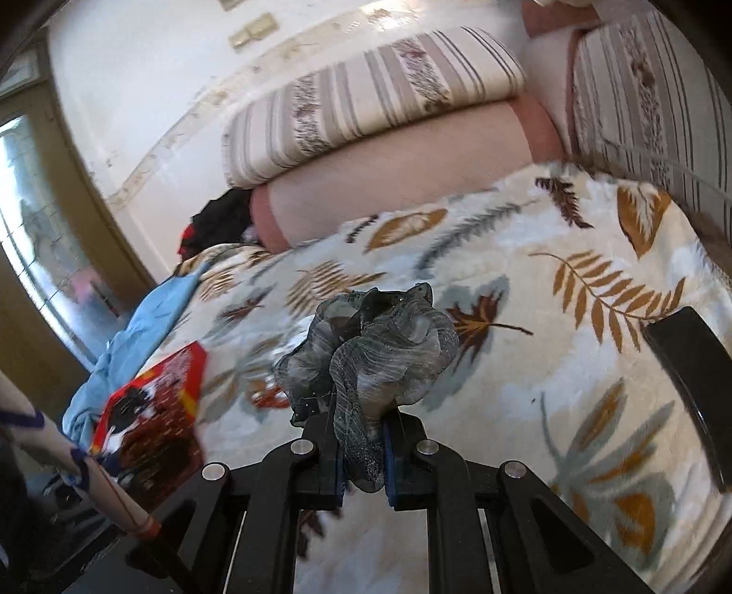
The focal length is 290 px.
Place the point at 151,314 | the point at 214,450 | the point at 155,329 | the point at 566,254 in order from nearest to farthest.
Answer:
the point at 214,450, the point at 566,254, the point at 155,329, the point at 151,314

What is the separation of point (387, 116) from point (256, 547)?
61.6cm

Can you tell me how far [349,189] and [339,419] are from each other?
599mm

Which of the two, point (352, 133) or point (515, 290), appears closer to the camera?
point (515, 290)

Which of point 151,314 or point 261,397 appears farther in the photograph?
point 151,314

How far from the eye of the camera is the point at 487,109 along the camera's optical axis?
0.479 metres

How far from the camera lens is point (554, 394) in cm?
16.0

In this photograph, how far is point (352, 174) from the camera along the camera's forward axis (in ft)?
1.960

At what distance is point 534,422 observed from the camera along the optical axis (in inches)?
5.99

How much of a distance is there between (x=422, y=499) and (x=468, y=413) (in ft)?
0.457

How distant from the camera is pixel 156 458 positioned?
11.4cm

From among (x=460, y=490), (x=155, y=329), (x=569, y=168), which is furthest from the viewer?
(x=155, y=329)

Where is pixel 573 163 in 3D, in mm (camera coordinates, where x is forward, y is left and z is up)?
(427, -426, 282)

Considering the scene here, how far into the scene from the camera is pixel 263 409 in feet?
0.871

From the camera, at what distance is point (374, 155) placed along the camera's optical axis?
57.0 cm

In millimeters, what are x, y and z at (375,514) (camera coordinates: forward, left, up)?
(145, -7, -138)

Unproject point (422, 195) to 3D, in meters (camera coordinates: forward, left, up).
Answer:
(0.582, -0.121, 0.219)

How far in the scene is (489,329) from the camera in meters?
0.238

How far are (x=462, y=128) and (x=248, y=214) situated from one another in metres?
0.633

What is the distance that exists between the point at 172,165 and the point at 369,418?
1272 mm

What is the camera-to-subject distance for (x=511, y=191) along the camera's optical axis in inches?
17.50

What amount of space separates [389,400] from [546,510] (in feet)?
0.195
